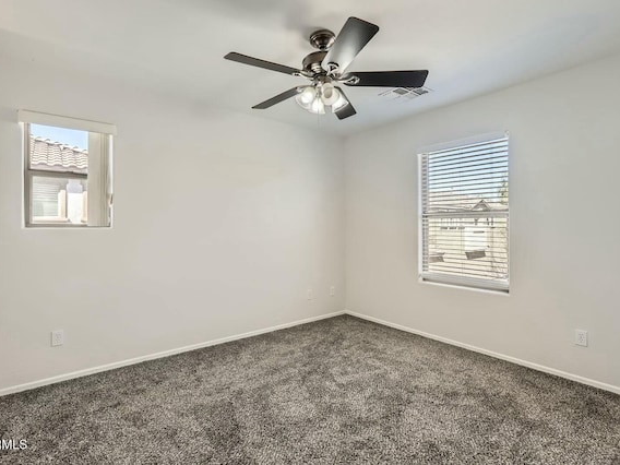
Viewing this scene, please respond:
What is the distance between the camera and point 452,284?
3.76m

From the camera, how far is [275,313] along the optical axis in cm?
418

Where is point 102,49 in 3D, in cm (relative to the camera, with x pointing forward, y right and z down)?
(243, -150, -132)

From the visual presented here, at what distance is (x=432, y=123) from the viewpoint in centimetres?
384

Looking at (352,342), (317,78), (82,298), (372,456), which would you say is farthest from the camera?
(352,342)

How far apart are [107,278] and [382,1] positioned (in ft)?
9.82

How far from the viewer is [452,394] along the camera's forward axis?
260 cm

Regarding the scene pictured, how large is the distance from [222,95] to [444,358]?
331 centimetres

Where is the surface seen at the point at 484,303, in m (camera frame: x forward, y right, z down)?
(3.45, 1.71, 0.71)

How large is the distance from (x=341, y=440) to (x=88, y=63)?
323 centimetres

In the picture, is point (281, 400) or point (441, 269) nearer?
point (281, 400)

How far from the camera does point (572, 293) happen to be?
2.89 metres

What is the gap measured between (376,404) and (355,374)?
0.49 meters

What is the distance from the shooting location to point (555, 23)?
2216mm

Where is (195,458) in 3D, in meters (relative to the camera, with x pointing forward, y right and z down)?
(1.85, -0.62, 1.23)

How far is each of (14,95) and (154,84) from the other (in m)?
1.03

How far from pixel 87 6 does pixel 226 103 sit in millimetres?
1629

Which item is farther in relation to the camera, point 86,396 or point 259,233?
point 259,233

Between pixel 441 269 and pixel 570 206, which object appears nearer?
pixel 570 206

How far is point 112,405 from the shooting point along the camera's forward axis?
7.81 ft

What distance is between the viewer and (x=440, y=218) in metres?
3.86

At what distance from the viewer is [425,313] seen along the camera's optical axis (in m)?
3.95

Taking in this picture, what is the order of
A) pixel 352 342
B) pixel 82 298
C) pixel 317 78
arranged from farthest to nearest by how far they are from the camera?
1. pixel 352 342
2. pixel 82 298
3. pixel 317 78
